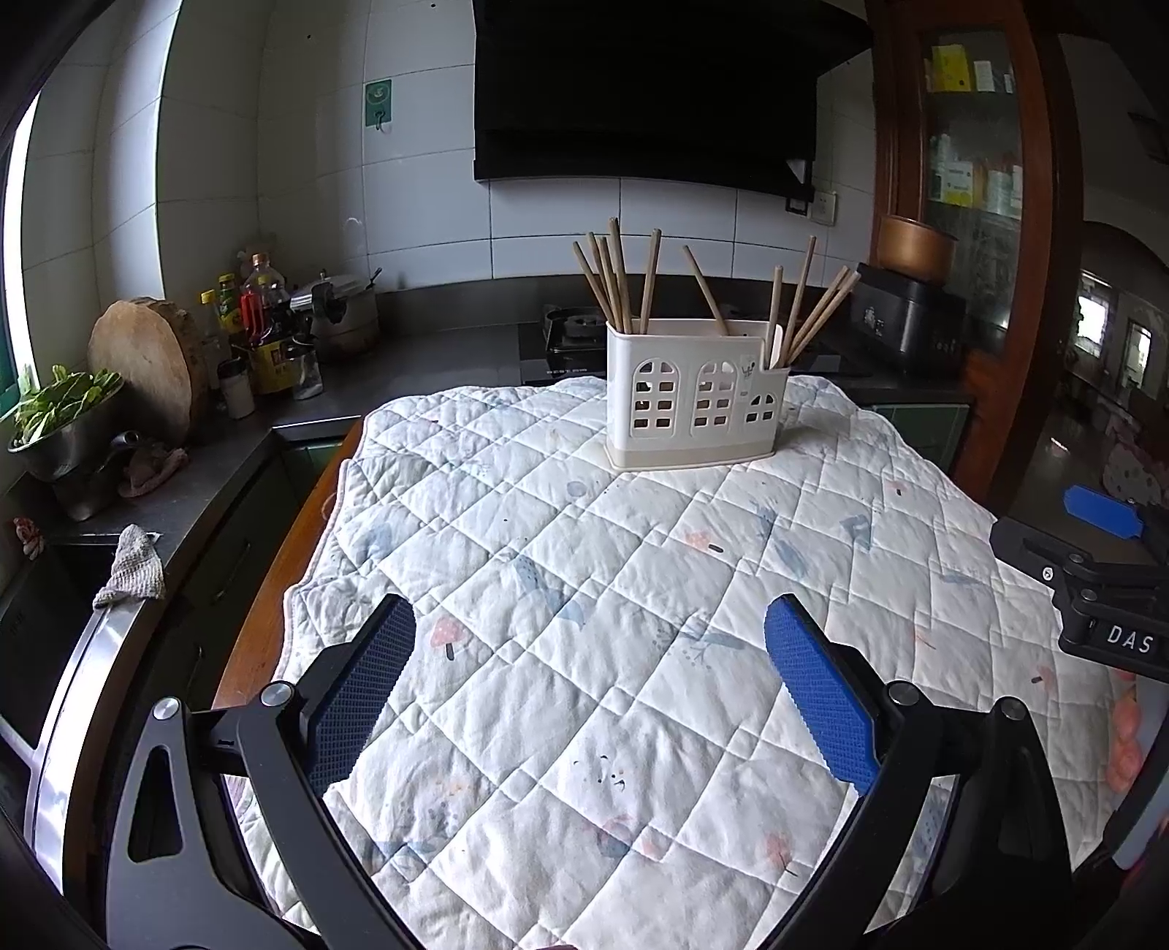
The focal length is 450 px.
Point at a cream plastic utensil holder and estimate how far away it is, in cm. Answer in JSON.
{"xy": [692, 397], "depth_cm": 43.0}
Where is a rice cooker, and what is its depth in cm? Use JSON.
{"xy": [343, 308], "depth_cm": 81.9}
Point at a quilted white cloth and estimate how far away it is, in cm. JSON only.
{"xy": [590, 760], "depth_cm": 21.1}
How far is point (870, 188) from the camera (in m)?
1.027
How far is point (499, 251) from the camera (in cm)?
103.7
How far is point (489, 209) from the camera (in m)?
0.973
